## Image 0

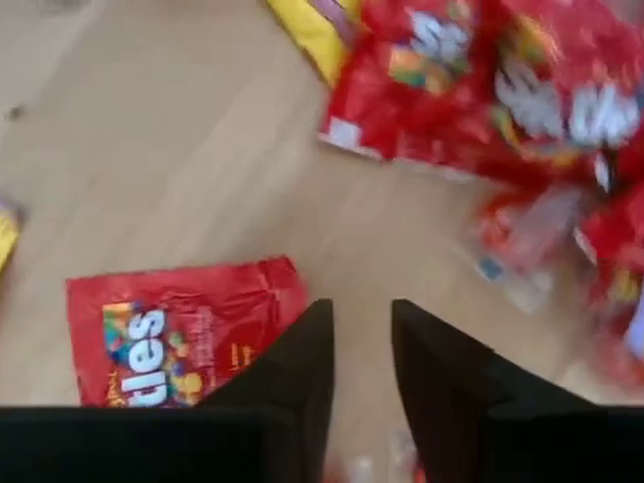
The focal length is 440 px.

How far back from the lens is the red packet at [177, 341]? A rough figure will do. 0.13 meters.
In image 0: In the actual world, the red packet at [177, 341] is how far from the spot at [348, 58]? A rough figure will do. 0.10 meters.
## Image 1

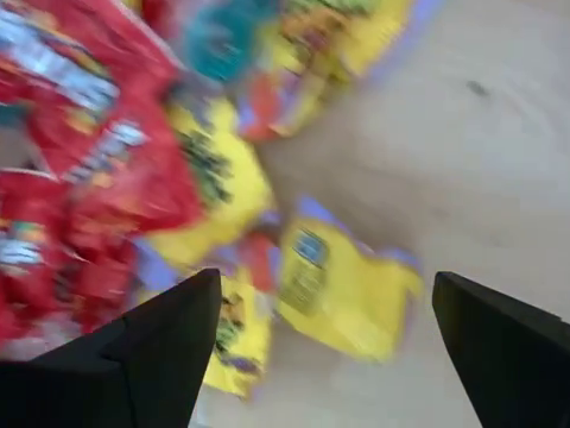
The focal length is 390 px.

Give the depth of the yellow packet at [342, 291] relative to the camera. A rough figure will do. 0.15 meters.
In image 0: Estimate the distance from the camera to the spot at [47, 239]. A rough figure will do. 0.13 meters.
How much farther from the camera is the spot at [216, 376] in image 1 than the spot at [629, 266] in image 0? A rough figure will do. 0.05 meters.
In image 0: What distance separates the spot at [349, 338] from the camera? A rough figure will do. 0.14 meters.
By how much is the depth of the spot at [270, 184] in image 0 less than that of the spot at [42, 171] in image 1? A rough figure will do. 0.02 meters.
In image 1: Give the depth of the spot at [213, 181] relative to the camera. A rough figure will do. 0.16 meters.
